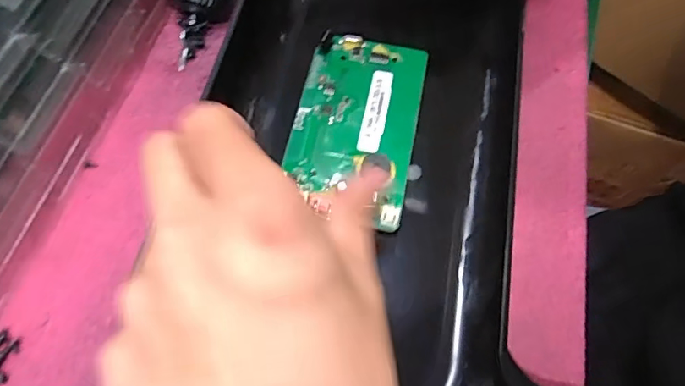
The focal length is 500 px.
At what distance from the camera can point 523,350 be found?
21.6 centimetres

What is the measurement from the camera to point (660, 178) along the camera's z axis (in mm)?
646

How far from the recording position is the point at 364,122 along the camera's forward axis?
255mm

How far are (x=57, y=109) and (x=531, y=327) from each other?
0.237 m

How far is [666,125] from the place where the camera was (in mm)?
592

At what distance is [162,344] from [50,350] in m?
0.118

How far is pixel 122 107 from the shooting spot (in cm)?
26.5

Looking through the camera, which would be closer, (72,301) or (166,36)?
(72,301)

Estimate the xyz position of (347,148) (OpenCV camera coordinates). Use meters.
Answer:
(0.003, -0.022, 0.247)

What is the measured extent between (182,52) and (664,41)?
489mm

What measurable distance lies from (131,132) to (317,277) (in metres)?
0.174

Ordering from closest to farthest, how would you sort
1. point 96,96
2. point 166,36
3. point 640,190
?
point 96,96 < point 166,36 < point 640,190

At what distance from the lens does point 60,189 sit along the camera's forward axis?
0.794ft

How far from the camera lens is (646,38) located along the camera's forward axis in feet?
1.720

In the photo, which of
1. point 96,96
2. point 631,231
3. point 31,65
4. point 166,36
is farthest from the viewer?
point 631,231

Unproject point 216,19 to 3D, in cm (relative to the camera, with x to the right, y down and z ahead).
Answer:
(-7.4, -10.3, 29.5)

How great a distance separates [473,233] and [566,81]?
112 millimetres

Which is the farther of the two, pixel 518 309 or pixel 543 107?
pixel 543 107

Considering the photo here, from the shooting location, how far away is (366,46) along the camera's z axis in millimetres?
274

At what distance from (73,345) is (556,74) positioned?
0.906ft

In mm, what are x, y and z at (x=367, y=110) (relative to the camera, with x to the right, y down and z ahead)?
(13, -42, 257)

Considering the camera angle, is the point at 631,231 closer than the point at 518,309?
No

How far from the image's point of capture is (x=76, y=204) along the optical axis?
0.790 feet
